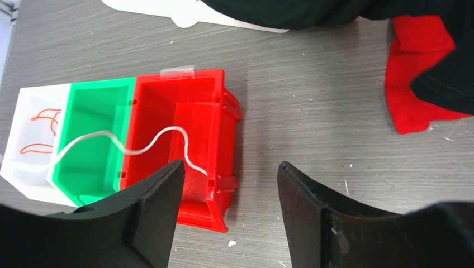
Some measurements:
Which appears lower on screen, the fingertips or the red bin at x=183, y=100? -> the fingertips
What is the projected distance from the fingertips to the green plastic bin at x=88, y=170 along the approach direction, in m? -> 0.112
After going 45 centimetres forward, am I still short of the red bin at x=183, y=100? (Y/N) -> N
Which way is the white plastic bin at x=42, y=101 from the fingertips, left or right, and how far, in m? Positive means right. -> -0.314
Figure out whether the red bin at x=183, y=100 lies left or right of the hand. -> left
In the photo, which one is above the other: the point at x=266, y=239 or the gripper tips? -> the gripper tips
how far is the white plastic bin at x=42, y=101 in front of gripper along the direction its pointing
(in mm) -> 218
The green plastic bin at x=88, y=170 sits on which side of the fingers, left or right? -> left
